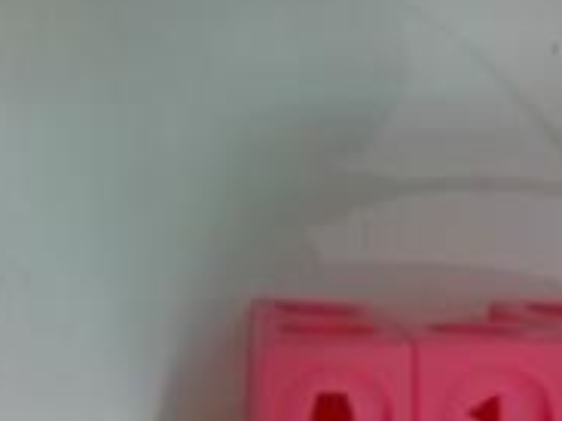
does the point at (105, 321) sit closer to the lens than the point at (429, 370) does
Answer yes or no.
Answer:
no
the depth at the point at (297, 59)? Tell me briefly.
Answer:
The depth is 6.0 inches.
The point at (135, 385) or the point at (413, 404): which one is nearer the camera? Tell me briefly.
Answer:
The point at (413, 404) is closest.
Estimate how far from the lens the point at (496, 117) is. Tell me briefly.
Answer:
That's 6.1 inches.
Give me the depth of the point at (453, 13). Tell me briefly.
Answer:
Around 6.1 inches.
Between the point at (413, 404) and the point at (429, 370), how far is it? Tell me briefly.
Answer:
approx 0.2 inches
